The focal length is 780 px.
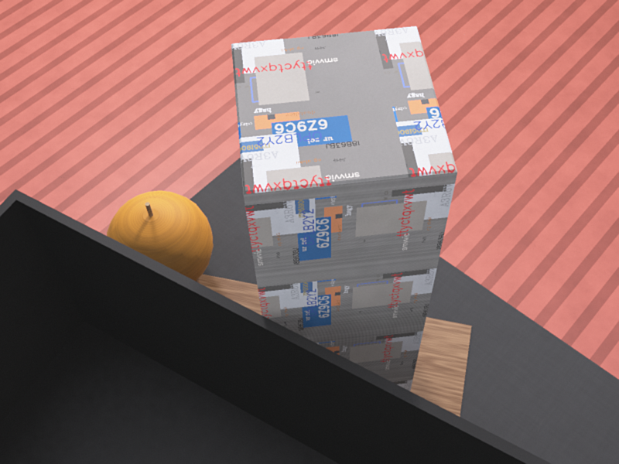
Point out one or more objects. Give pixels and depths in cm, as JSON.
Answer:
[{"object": "box", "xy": [345, 189], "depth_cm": 25.3}]

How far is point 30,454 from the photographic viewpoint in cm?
40.4

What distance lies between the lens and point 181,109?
157.9 centimetres

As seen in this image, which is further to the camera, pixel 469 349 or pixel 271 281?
pixel 469 349

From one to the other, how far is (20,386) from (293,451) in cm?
15.0

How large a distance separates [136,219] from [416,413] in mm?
200

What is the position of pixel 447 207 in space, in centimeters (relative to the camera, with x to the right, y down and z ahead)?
(4.7, -0.8, 26.8)

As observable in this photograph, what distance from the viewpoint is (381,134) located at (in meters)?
0.26

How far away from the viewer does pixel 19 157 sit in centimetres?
151.7

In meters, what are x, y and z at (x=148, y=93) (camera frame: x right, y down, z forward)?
(-0.330, -0.284, 1.605)

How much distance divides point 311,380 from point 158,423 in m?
0.12

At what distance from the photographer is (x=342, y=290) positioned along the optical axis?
1.007 ft

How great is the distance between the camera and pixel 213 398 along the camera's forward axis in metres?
0.42

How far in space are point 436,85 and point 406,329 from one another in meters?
1.32

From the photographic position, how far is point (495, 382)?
424 mm

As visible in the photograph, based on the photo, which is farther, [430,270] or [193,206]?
[193,206]

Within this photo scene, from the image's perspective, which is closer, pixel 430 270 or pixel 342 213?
pixel 342 213

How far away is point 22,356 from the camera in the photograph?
1.332ft
